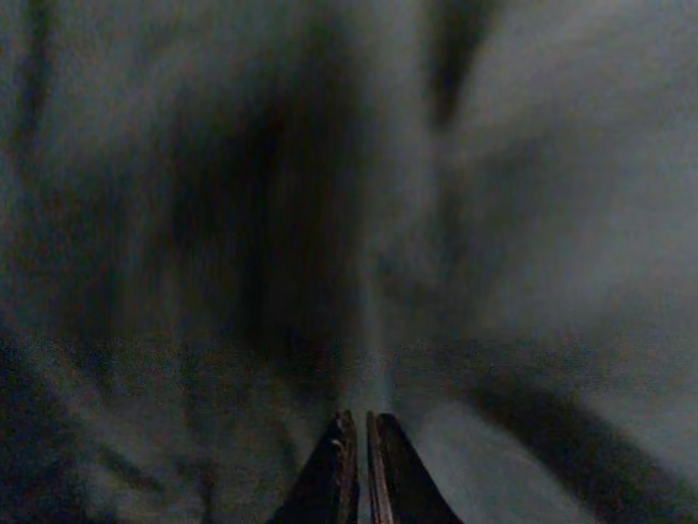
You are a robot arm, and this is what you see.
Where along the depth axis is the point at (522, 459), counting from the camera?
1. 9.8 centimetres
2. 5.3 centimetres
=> 1. 9.8 centimetres
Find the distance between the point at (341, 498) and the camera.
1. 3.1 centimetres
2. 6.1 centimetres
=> 2. 6.1 centimetres
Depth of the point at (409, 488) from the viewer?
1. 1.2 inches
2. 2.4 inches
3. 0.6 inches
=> 2. 2.4 inches
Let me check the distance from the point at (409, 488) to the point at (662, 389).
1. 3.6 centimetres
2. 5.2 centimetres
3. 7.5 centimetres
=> 2. 5.2 centimetres
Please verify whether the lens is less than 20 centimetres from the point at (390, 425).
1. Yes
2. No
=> 1. Yes
